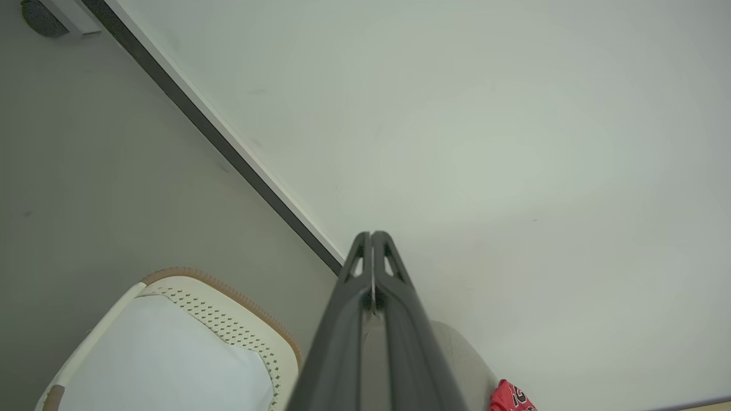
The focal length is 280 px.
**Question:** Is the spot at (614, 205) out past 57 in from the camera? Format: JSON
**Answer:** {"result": false}

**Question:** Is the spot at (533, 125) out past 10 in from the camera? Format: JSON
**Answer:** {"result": true}

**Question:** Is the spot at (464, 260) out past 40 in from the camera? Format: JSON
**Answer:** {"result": false}

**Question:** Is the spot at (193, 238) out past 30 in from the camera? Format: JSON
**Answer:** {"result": false}

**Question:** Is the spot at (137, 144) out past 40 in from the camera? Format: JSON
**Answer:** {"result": false}

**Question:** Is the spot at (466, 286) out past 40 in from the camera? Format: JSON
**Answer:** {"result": false}

